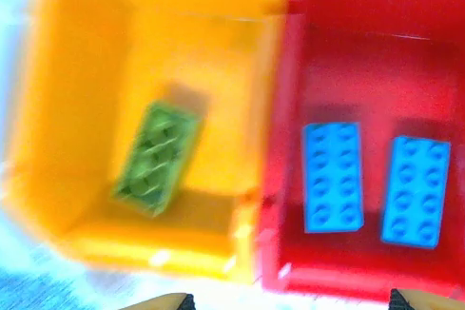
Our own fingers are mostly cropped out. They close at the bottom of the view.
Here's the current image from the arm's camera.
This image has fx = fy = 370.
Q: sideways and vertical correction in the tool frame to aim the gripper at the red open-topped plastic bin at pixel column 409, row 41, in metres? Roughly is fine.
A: The gripper should go 0.08 metres right and 0.04 metres up.
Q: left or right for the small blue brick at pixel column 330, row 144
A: Hmm, right.
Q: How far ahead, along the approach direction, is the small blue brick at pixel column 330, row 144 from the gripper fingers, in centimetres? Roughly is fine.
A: 14 centimetres along the approach axis.
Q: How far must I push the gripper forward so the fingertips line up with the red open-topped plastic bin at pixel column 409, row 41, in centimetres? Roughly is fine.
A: Close to 18 centimetres.
